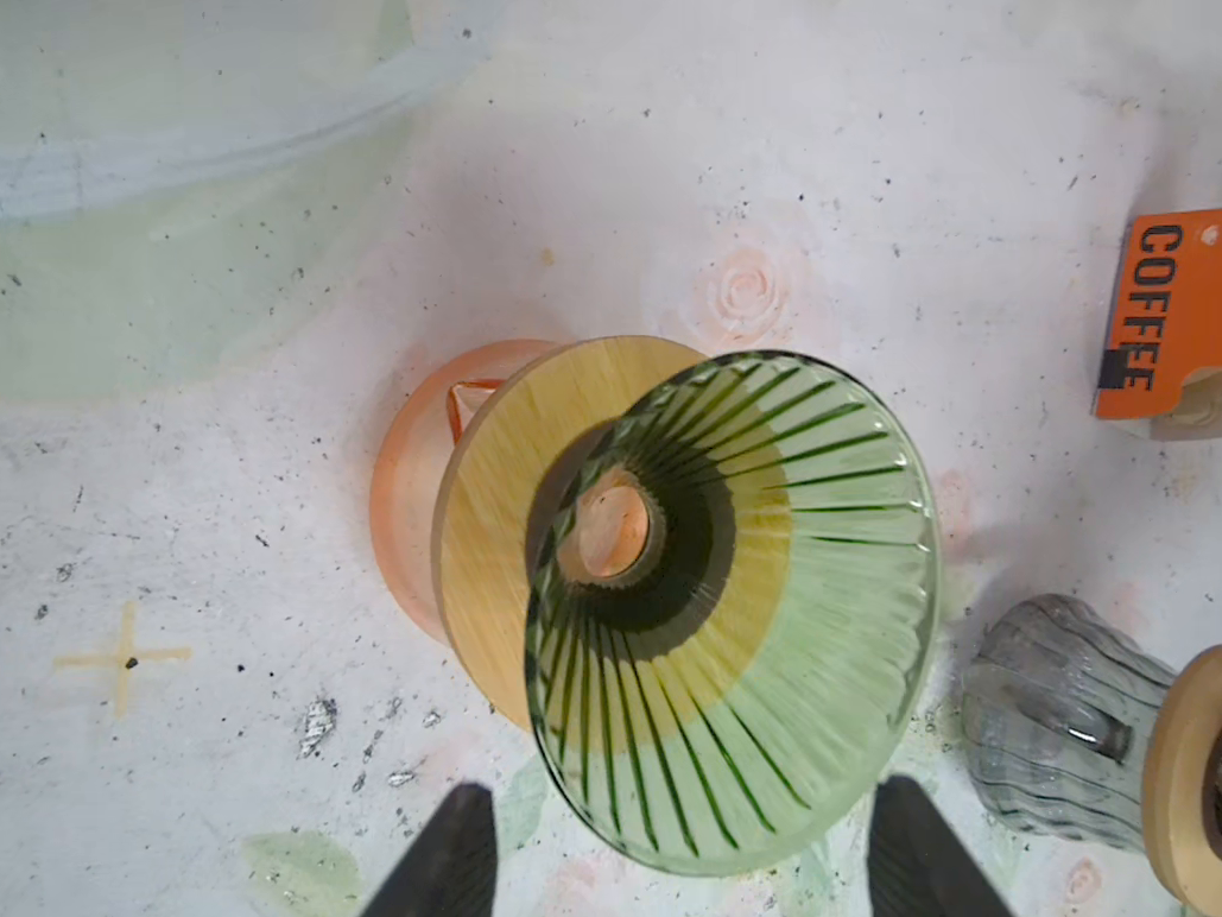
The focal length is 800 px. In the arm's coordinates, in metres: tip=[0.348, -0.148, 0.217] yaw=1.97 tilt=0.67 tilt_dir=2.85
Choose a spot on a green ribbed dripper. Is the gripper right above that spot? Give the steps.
Green ribbed dripper: pixel (735, 562)
Spot straight below the gripper: (546, 696)
Offset right in the image ≈ 0.069 m
Offset up in the image ≈ 0.008 m
Image right, in the arm's axes = (cos(yaw), sin(yaw)) = (cos(1.97), sin(1.97)) = (-0.389, 0.921)
Image up, in the arm's axes = (-sin(yaw), cos(yaw)) = (-0.921, -0.389)
Move = offset right * image right + offset up * image up = 0.069 * (-0.389, 0.921) + 0.008 * (-0.921, -0.389) = (-0.034, 0.060) m
Goal = tip + move = (0.348, -0.148) + (-0.034, 0.060) = (0.314, -0.088) m
Distance to move = sqrt((-0.034)^2 + 0.060^2) = 0.069 m
Lined up (within 0.02 m)? 0.069 >= 0.02, so no
